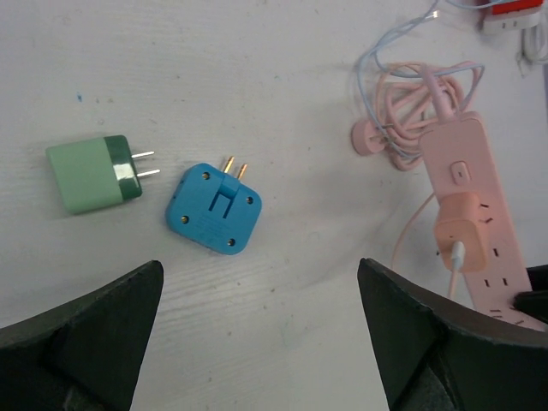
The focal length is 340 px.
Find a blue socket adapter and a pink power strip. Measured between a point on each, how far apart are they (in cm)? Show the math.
Blue socket adapter: pixel (214, 210), depth: about 24.6 cm
Pink power strip: pixel (455, 150), depth: about 23.6 cm
Difference across the image: about 17.9 cm
Depth difference = 24.6 - 23.6 = 1.0 cm
Distance = sqrt(difference across the image^2 + depth difference^2) = sqrt(17.9^2 + 1.0^2) = 17.9 cm
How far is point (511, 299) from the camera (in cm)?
26.2
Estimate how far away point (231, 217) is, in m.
0.253
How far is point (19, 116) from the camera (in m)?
0.200
